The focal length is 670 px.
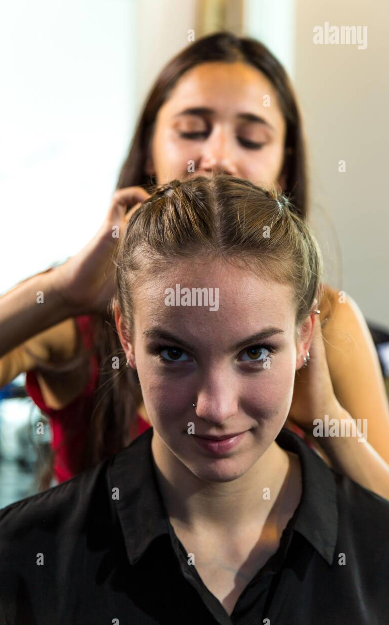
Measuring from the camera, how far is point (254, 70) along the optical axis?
2.99ft

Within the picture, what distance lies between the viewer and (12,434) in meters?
1.25

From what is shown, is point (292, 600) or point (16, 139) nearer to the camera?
point (292, 600)

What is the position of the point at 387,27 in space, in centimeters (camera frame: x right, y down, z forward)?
(26, -38, 90)

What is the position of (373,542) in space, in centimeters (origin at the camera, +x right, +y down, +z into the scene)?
(19, 24, 69)

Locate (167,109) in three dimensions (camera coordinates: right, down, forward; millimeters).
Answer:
(-37, -274, 913)

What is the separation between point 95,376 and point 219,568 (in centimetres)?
34

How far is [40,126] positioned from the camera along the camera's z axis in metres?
1.09

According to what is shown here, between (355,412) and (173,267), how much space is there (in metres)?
0.38

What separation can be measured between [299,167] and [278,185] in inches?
2.8

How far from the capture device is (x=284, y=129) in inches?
36.4

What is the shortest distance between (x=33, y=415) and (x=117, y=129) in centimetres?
52

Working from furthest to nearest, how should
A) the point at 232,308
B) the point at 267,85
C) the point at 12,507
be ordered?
the point at 267,85, the point at 12,507, the point at 232,308

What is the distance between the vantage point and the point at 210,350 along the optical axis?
609mm

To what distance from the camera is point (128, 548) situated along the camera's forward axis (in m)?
0.67

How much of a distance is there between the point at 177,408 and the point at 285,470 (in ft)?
0.55

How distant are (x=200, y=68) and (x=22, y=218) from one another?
361mm

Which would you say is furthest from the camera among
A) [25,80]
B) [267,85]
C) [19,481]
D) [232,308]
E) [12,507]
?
[19,481]

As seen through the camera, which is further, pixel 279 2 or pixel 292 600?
pixel 279 2

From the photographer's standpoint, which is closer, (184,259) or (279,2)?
(184,259)

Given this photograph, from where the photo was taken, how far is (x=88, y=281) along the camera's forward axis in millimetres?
814

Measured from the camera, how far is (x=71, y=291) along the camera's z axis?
82 cm

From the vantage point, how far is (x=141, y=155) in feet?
3.09
